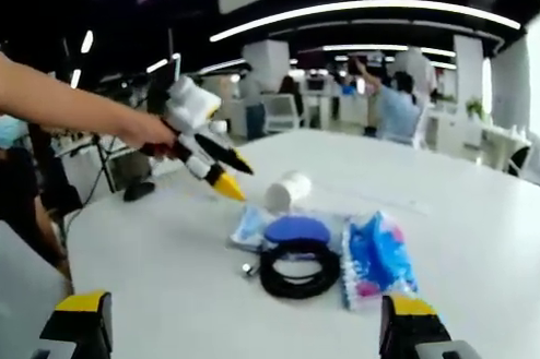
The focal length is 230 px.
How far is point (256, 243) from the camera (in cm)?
35.8
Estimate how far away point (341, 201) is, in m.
0.465
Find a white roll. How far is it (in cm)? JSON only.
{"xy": [293, 186], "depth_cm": 41.4}
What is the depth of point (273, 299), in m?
0.266
